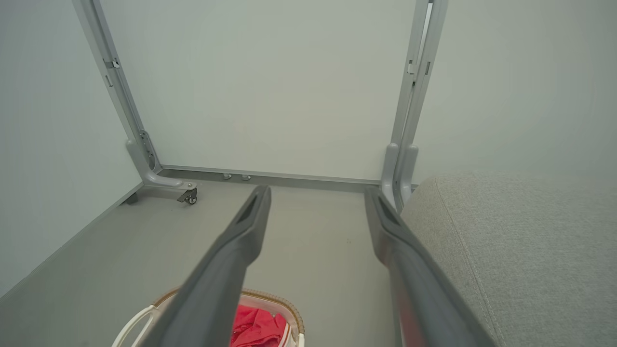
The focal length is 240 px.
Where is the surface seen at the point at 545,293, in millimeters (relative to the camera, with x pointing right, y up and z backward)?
(257, -132, -242)

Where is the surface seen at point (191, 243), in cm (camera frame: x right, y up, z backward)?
(-37.8, -23.1, -75.9)

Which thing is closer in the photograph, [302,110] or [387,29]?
[387,29]

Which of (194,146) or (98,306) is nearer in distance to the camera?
(98,306)

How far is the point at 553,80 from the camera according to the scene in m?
0.64

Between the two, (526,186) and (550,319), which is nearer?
(550,319)

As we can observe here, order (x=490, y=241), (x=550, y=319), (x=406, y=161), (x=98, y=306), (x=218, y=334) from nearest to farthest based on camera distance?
(x=218, y=334) → (x=550, y=319) → (x=490, y=241) → (x=98, y=306) → (x=406, y=161)

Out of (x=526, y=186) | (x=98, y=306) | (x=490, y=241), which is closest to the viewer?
(x=490, y=241)

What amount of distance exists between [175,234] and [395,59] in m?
0.90

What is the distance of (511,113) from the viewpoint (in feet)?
2.31

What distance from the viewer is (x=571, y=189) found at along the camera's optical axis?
0.38 metres

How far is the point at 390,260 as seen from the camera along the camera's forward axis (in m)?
0.08

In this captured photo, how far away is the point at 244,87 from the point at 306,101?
0.21 m

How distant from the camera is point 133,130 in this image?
0.84 metres

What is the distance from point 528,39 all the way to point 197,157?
45.11 inches

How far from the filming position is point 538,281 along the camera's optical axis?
10.01 inches

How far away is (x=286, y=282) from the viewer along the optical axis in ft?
2.11

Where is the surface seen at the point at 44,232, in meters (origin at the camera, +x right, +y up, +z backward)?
(-0.692, -0.158, -0.586)

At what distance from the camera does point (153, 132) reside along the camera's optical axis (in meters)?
0.94

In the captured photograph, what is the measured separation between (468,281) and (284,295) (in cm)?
45.3

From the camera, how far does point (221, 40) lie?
0.72m

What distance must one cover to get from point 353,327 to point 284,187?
58.8cm

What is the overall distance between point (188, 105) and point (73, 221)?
497 mm
